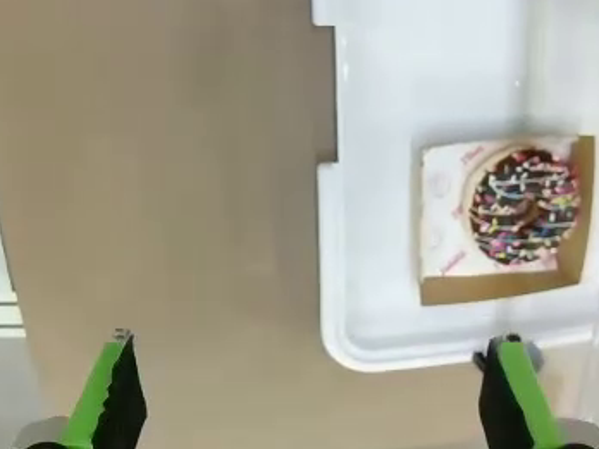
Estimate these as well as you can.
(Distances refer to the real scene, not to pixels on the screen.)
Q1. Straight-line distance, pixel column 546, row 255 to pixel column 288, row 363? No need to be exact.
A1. 23 cm.

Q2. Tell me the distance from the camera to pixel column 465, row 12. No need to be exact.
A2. 43 cm.

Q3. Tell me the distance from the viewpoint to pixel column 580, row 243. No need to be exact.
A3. 47 cm.

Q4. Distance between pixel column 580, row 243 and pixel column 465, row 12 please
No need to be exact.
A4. 21 cm.

